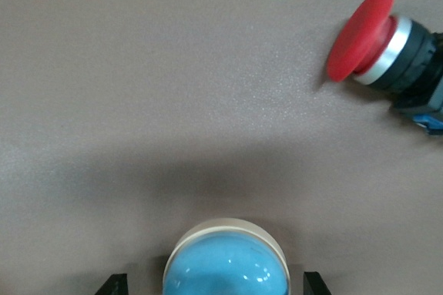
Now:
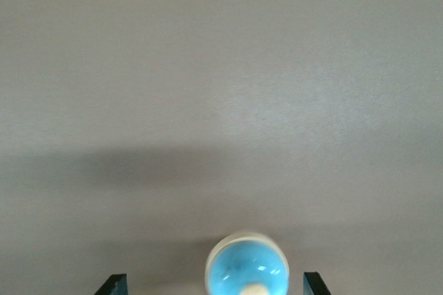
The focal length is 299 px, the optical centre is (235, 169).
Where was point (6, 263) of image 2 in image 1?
out of view
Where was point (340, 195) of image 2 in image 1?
[25, 181]
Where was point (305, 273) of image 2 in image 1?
on the gripper
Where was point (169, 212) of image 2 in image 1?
out of view
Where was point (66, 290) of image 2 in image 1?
out of view
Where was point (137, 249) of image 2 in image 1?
out of view
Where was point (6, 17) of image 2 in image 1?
out of view
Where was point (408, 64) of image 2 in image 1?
out of view
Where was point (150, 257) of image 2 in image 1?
out of view
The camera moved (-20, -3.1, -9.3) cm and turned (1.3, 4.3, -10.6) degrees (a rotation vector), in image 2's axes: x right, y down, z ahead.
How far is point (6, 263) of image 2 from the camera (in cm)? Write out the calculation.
Same point in image 1: out of view, so can't triangulate
Depth by eye ≈ 23.1 cm
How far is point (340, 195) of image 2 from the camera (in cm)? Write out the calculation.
Same point in image 1: (25, 181)
Lens distortion: small
Without the rotation = (25, 181) rotated by (-1.3, -4.3, 10.6) degrees = (-9, 145)
Parallax in x = -9 - 340 = -349 px
Pixels from centre = -9 - 235 = -244 px
Depth = (focal length · move right - pixels from centre · move ahead) / parallax = (299 · (-20) - (-244) · (-9.3)) / (-349) = (-5980 - 2269.2) / (-349) = -8249.2 / (-349) = 23.6 cm
